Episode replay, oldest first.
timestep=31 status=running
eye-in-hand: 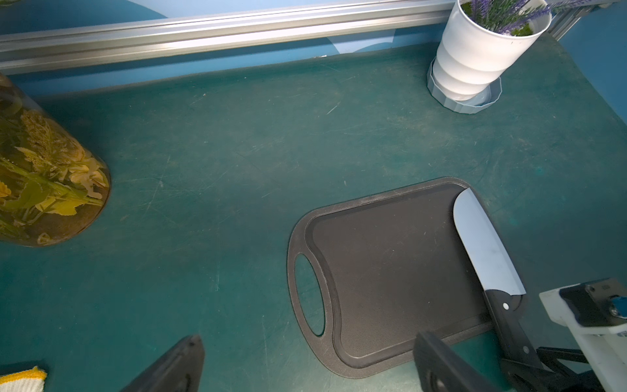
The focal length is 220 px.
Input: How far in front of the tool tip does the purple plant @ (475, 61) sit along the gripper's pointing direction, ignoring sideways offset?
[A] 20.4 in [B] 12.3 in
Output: [B] 12.3 in
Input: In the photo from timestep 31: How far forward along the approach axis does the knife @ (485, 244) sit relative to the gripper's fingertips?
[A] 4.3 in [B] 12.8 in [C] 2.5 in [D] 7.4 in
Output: [D] 7.4 in
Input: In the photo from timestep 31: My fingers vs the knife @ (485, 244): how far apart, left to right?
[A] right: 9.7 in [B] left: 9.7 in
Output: [A] right: 9.7 in
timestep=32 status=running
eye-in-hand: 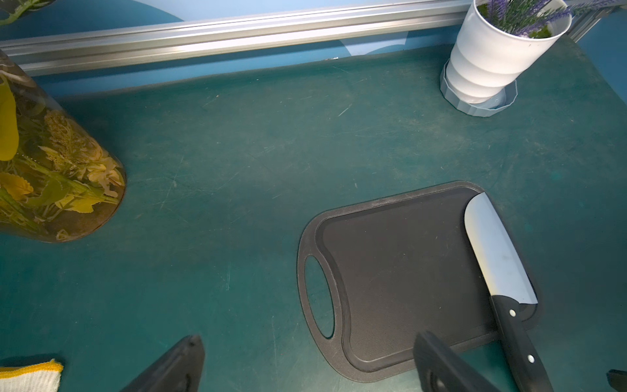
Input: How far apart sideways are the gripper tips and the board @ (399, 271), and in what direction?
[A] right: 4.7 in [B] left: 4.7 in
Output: [A] right: 4.7 in
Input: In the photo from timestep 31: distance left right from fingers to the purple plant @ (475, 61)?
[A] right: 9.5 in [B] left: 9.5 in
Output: [A] right: 9.5 in
